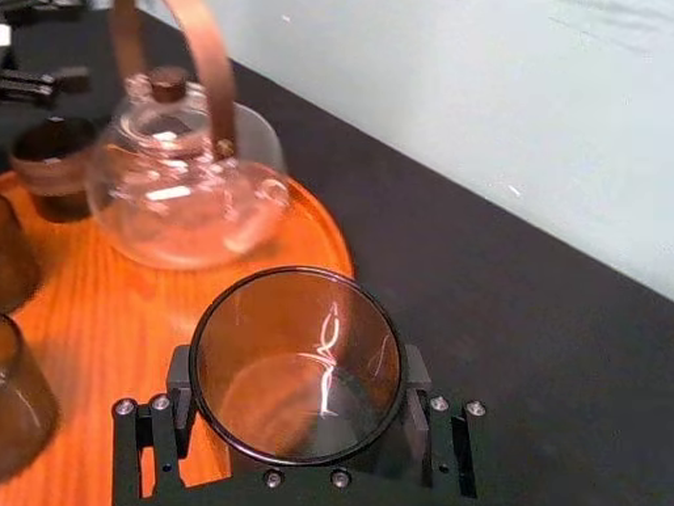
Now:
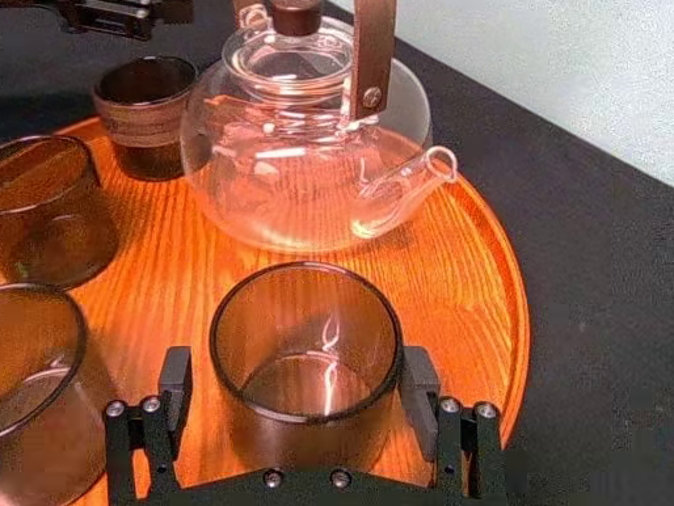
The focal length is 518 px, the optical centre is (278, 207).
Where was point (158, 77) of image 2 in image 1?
[63, 137]
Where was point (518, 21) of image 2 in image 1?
[356, 69]
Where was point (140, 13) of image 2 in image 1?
[46, 89]
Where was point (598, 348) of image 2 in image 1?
[407, 310]
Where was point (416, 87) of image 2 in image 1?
[268, 129]
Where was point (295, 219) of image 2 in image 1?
[185, 243]
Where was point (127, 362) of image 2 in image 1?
[58, 370]
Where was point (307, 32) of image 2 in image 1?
[178, 99]
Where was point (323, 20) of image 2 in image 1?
[189, 87]
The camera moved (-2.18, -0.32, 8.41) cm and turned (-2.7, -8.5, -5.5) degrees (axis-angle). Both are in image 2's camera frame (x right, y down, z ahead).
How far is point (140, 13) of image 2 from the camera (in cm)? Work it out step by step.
Match in image 1: (46, 89)
Lens distortion: small
Corrected for the turn = (46, 89) rotated by (2.7, 8.5, 5.5) degrees = (144, 52)
Disparity in y = 52 − 13 = 39 px
Pixels from centre = 52 − 207 = -155 px
Depth = (focal length × move down − pixels from centre × move ahead) / disparity = (518 × (-0.32) − (-155) × 8.41) / 39 = (-165.76 − (-1303.55)) / 39 = 1137.79 / 39 = 29.2 cm
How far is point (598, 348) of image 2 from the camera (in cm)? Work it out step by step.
Match in image 1: (407, 310)
Lens distortion: small
Corrected for the turn = (407, 310) rotated by (2.7, 8.5, 5.5) degrees = (481, 305)
Disparity in x = 481 − 598 = -117 px
Pixels from centre = 481 − 278 = 203 px
Depth = (focal length × move right − pixels from centre × move ahead) / disparity = (518 × (-2.18) − 203 × 8.41) / (-117) = (-1129.24 − 1707.23) / (-117) = -2836.47 / (-117) = 24.2 cm
